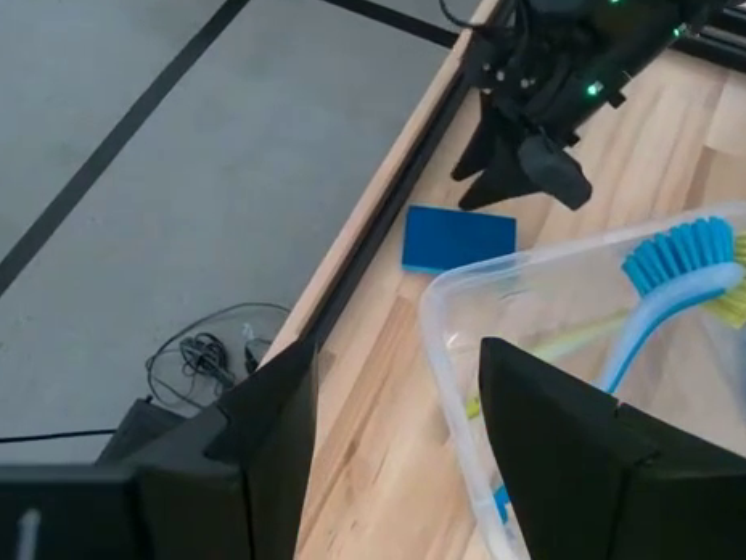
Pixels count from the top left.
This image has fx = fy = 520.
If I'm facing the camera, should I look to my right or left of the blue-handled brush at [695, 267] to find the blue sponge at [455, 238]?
right
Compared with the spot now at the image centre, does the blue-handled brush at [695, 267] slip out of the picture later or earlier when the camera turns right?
later
